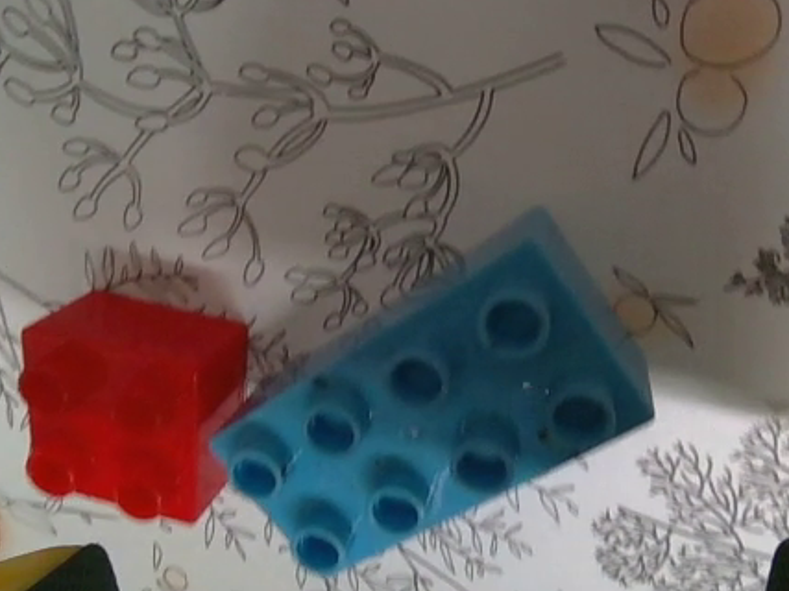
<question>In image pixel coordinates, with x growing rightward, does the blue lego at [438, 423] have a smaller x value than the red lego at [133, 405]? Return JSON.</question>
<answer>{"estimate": "no"}</answer>
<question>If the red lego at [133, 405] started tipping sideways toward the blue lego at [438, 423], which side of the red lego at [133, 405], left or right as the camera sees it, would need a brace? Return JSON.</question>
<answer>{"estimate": "right"}</answer>
